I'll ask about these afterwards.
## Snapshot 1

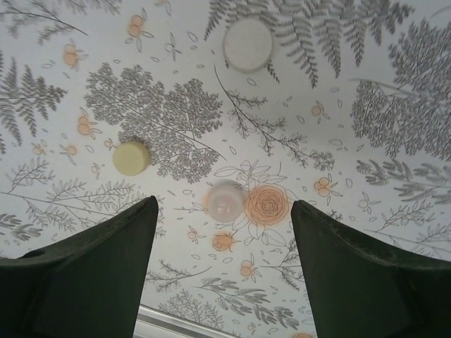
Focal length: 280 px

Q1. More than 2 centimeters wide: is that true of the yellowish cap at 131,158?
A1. yep

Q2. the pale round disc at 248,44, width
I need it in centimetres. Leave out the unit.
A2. 4

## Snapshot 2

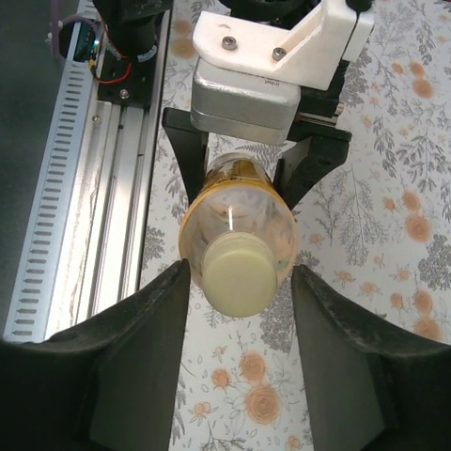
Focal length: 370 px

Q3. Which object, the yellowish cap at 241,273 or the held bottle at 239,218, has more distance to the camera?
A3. held bottle

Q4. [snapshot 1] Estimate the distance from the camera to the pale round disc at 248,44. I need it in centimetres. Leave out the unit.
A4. 22

